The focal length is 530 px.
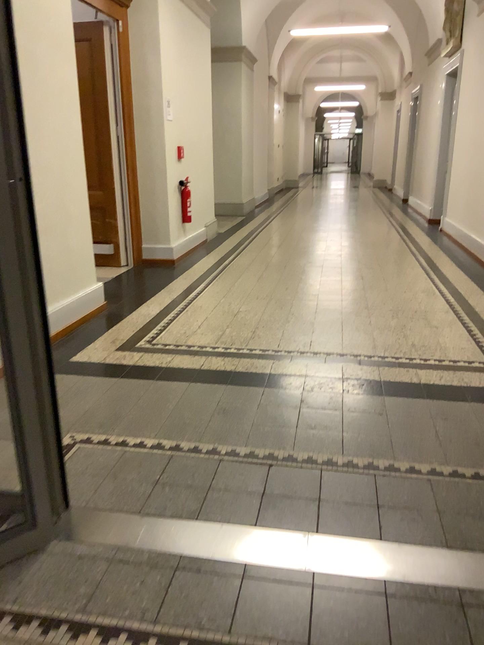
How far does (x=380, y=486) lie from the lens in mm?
1947

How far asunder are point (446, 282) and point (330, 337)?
6.21 ft

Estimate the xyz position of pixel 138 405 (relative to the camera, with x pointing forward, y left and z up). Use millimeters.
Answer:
(2600, 498, -439)

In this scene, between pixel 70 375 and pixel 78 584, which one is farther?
pixel 70 375

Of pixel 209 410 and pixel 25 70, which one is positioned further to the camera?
pixel 25 70

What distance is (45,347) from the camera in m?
1.65

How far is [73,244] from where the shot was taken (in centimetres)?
373

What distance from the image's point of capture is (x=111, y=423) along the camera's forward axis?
2.42 metres

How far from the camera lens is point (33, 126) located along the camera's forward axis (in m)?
3.31

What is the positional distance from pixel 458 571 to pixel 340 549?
0.34 metres

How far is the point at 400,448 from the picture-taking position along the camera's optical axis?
2.20 m

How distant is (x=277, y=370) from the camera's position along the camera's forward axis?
3.01 metres

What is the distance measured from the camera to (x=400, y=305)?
4227 millimetres

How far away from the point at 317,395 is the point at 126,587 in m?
1.44

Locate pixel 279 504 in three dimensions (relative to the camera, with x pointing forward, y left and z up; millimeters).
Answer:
(1859, -135, -656)

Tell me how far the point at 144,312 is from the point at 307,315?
4.07 feet

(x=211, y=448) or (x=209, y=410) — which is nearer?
(x=211, y=448)

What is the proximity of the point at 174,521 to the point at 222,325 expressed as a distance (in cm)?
209

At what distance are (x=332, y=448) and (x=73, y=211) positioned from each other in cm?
248

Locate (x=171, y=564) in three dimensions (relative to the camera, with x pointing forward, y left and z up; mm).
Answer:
(1578, 205, -736)

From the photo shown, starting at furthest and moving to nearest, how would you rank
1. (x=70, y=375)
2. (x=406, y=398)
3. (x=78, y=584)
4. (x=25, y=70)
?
(x=25, y=70), (x=70, y=375), (x=406, y=398), (x=78, y=584)

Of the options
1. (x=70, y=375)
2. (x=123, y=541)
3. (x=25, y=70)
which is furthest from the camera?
(x=25, y=70)

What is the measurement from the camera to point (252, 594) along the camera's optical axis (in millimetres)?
1463
